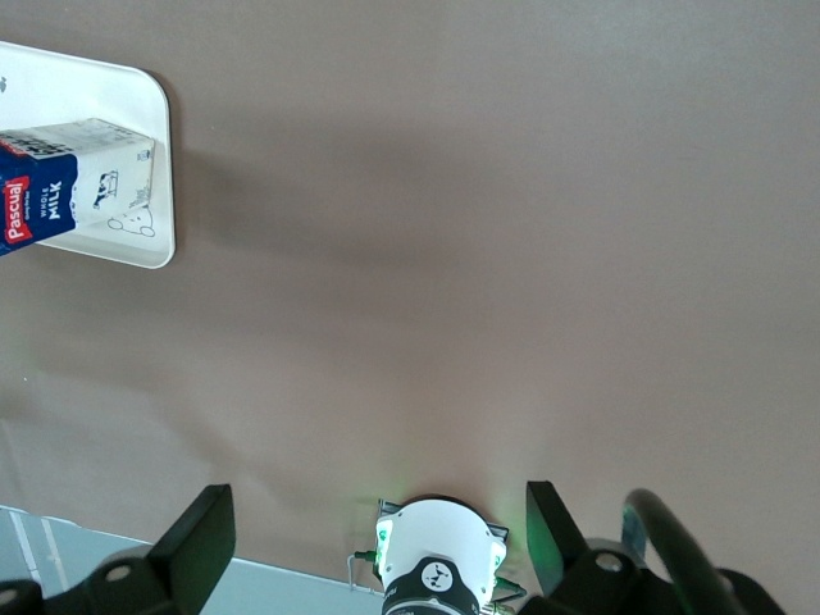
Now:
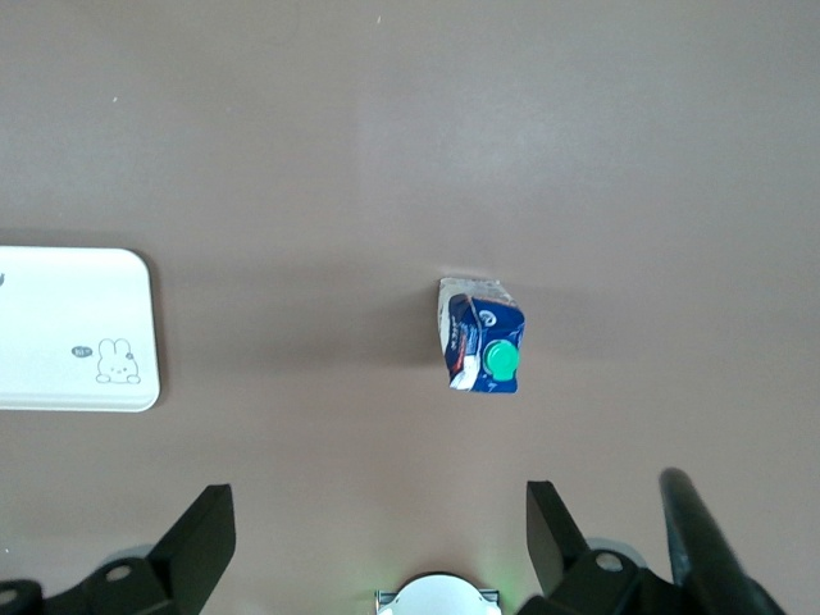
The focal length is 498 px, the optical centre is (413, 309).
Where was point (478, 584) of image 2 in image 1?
[487, 518]
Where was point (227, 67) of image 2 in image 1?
out of view
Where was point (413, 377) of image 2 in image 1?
[463, 289]
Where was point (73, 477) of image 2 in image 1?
[85, 322]
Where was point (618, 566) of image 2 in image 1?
on the gripper
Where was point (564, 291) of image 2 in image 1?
[680, 219]
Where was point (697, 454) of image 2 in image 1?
[783, 445]
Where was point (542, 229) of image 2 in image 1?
[675, 131]
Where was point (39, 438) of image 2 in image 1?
[50, 276]
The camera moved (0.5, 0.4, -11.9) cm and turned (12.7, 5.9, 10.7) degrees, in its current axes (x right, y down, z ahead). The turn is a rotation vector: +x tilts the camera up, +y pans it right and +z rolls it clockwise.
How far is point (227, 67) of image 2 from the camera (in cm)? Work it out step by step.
Same point in image 1: out of view, so can't triangulate
Estimated depth ≈ 57.7 cm
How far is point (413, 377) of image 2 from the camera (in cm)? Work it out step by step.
Same point in image 1: (463, 289)
Lens distortion: small
Corrected for the turn = (463, 289) rotated by (-12.7, -5.9, -10.7) degrees = (418, 395)
Parallax in y = 395 - 377 = 18 px
Pixels from centre = 395 - 309 = 86 px
Depth = (focal length * move down - pixels from centre * move ahead) / parallax = (498 * 0.4 - 86 * (-11.9)) / 18 = (199.2 - (-1023.4)) / 18 = 1222.6 / 18 = 67.9 cm
